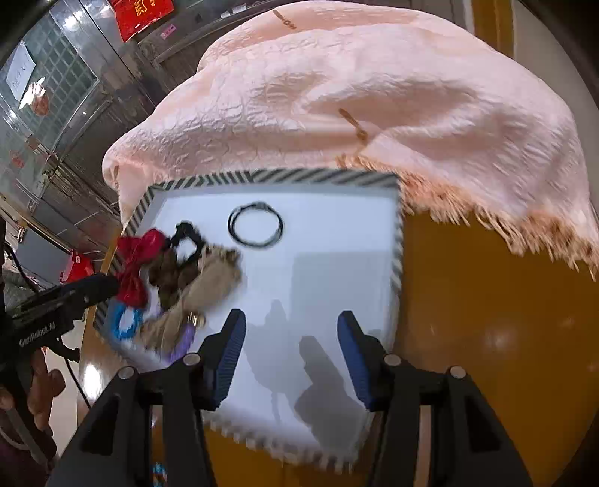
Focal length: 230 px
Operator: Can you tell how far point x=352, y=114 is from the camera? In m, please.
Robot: 0.207m
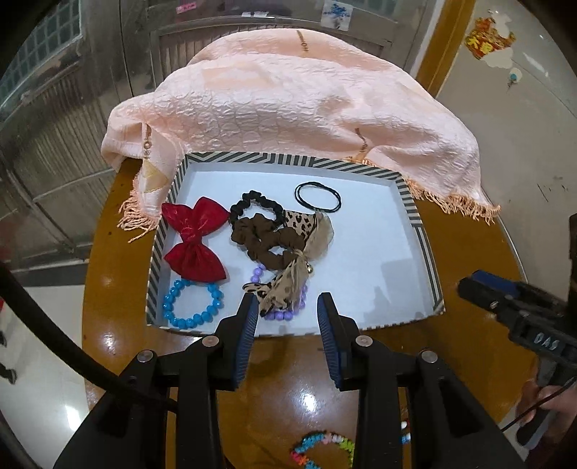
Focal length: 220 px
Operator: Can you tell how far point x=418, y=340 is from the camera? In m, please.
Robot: 0.228m
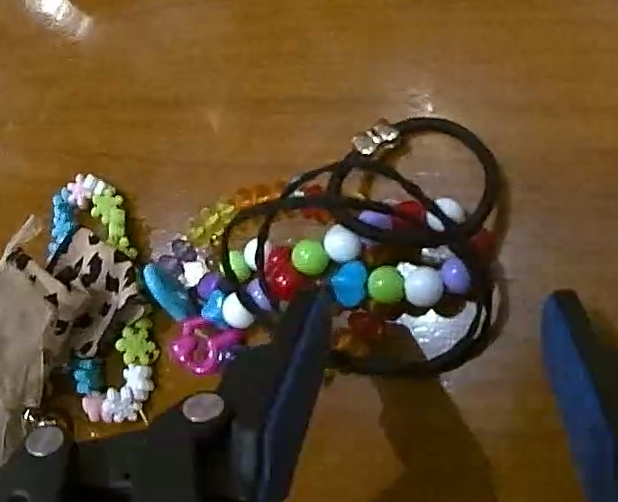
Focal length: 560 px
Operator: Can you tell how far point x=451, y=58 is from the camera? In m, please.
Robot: 0.155m
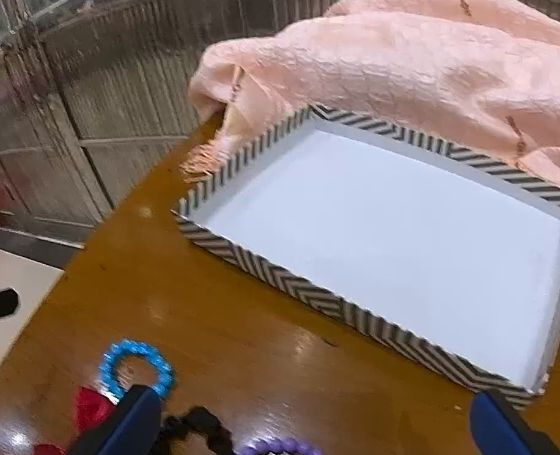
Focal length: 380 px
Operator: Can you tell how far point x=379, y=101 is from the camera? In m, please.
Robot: 0.418m
